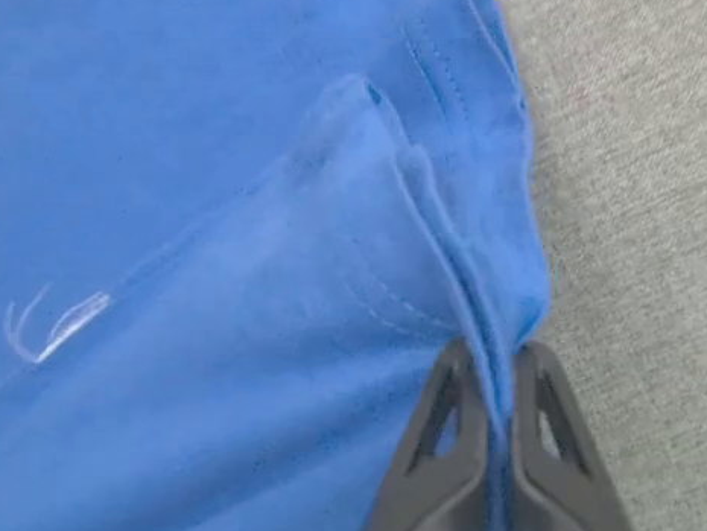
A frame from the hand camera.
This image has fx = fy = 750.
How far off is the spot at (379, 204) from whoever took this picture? 134 mm
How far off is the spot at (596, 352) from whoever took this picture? 140 mm
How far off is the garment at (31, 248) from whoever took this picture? 201 mm
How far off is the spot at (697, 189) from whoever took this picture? 139 mm
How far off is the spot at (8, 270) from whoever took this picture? 203 mm
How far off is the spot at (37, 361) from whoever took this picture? 187 mm
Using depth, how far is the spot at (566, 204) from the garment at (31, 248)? 133 mm
